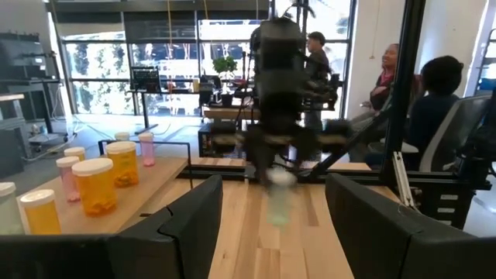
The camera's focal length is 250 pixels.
To nudge the small pink bottle at (145, 136) with the gripper, which way should the gripper head, right or left, from the camera's view?

Left.

If the small pink bottle at (145, 136) had to be moved to sit on the centre marker, should it go left or right?

Right.

To make 'the small pink bottle at (145, 136) is ___ the camera than the white cap at (91, 167)' true, which would you put in the blank, farther from or closer to?

Farther from.

